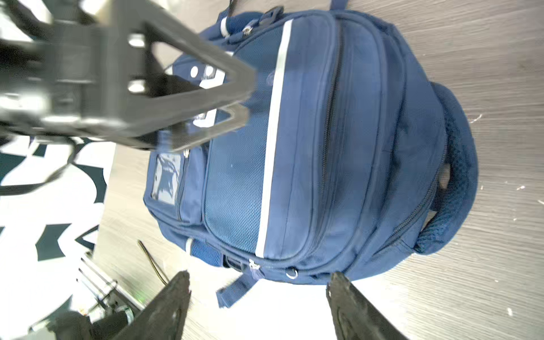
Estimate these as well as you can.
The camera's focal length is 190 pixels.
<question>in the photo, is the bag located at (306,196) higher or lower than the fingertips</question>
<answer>higher</answer>
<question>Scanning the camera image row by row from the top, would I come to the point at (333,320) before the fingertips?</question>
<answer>no</answer>
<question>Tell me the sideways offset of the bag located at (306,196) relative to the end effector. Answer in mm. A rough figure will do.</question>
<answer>40 to the right</answer>
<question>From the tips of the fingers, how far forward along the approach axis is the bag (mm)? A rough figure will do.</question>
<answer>76</answer>
